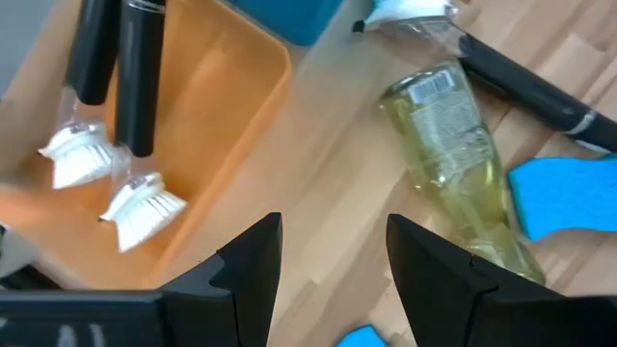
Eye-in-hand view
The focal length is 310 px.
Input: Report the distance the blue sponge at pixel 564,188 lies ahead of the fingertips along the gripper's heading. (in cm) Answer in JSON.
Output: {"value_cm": 15.6}
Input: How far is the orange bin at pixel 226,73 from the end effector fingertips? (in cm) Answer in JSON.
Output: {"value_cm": 24.6}
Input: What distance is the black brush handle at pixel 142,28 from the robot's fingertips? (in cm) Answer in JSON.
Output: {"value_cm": 22.1}
